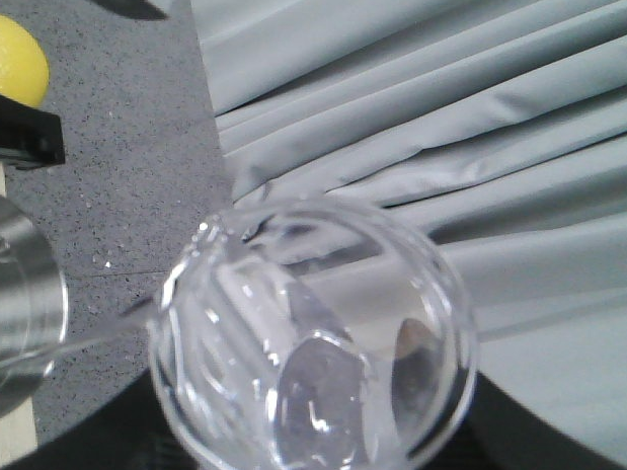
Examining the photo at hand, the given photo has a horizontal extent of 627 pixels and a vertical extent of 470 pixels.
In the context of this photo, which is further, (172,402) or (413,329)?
(413,329)

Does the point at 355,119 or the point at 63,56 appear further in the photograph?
the point at 355,119

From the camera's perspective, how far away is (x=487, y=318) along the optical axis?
570 mm

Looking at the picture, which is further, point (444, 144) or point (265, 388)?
point (444, 144)

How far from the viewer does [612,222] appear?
489 mm

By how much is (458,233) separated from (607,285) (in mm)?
157

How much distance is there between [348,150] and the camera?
1.940ft

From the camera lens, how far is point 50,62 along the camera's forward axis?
41.2 cm

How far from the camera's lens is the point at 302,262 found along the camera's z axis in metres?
0.11

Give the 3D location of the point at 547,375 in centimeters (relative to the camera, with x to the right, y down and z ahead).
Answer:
(25.3, 15.1, 54.5)

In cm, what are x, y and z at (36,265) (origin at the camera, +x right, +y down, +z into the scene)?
(-7.8, 0.9, 14.1)

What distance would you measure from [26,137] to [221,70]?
1.733 ft

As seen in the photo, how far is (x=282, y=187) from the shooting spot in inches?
24.57

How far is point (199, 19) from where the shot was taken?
2.232 ft

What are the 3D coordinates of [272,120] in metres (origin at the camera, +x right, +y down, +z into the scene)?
(-0.052, -0.146, 0.627)

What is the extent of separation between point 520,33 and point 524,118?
0.286 ft

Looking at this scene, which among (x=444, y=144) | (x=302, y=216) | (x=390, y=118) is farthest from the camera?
(x=390, y=118)

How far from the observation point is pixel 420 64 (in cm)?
55.3

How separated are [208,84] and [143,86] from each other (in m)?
0.15

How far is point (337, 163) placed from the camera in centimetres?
58.3

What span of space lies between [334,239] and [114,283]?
1.142 feet

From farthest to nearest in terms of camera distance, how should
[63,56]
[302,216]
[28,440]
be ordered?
[63,56], [28,440], [302,216]

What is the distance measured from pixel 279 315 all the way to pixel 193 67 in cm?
62.6
